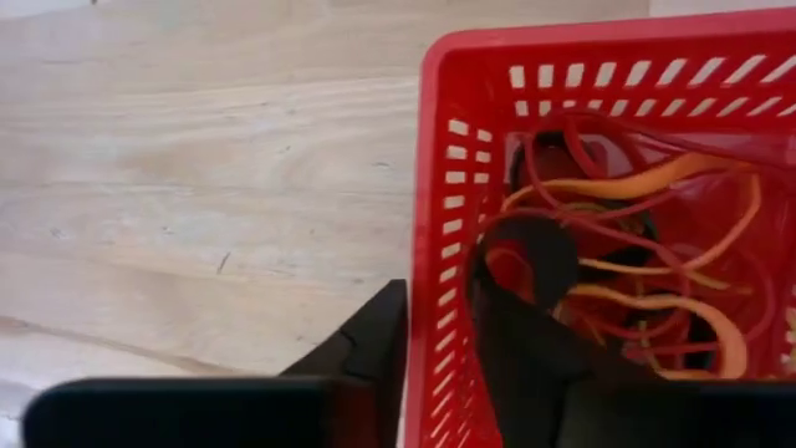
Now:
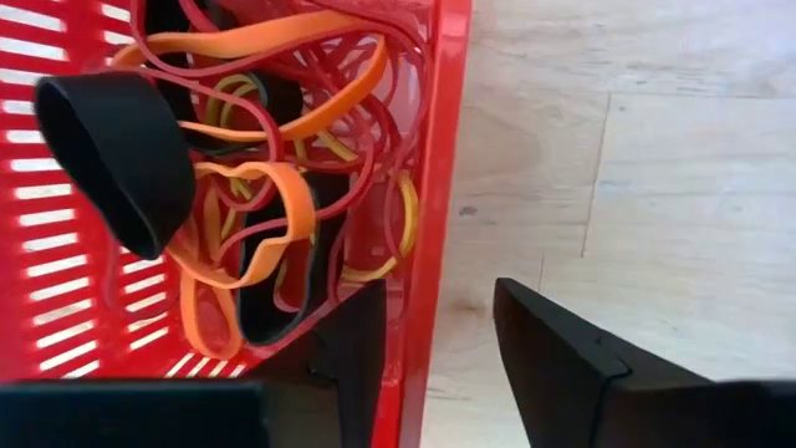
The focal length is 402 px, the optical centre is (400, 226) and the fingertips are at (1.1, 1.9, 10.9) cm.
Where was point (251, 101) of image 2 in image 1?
[653, 240]
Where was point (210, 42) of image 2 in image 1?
[603, 187]
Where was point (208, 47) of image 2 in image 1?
[600, 191]
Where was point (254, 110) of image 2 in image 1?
[659, 249]
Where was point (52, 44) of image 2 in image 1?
[458, 193]
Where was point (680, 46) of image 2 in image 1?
out of view
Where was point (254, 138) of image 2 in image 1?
[655, 273]
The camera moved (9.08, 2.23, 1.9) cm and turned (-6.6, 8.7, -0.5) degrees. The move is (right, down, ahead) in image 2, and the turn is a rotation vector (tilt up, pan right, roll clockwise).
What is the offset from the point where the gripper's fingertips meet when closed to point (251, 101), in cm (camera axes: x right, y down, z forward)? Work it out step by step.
In image 1: (653, 240)
Lens distortion: small
Without the rotation = (653, 240) rotated by (6.6, -8.7, 0.5) degrees = (575, 196)
Disparity in x = 575 − 251 = 324 px
Pixels from centre = 575 − 400 = 175 px
Depth = (focal length × move right − pixels from centre × move ahead) / disparity = (402 × 9.08 − 175 × 1.9) / 324 = (3650.16 − 332.5) / 324 = 3317.66 / 324 = 10.2 cm
Right of the camera = (x − centre x) × depth / focal length = (251 − 400) × 10.2 / 402 = -3.8 cm
Down from the camera = (y − centre y) × depth / focal length = (101 − 226) × 10.2 / 402 = -3.2 cm
Offset = (right, down, depth) − fingertips = (-3.8, -3.2, 10.2) − (1.1, 1.9, 10.9) = (-4.9, -5.1, -0.7) cm
Between the fingers? no
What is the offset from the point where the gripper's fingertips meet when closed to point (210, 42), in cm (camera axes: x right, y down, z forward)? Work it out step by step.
In image 1: (603, 187)
Lens distortion: small
Without the rotation = (603, 187) rotated by (6.6, -8.7, 0.5) degrees = (535, 145)
Disparity in x = 535 − 210 = 325 px
Pixels from centre = 535 − 400 = 135 px
Depth = (focal length × move right − pixels from centre × move ahead) / disparity = (402 × 9.08 − 135 × 1.9) / 325 = (3650.16 − 256.5) / 325 = 3393.66 / 325 = 10.4 cm
Right of the camera = (x − centre x) × depth / focal length = (210 − 400) × 10.4 / 402 = -4.9 cm
Down from the camera = (y − centre y) × depth / focal length = (42 − 226) × 10.4 / 402 = -4.8 cm
Offset = (right, down, depth) − fingertips = (-4.9, -4.8, 10.4) − (1.1, 1.9, 10.9) = (-6.0, -6.7, -0.5) cm
Between the fingers? no
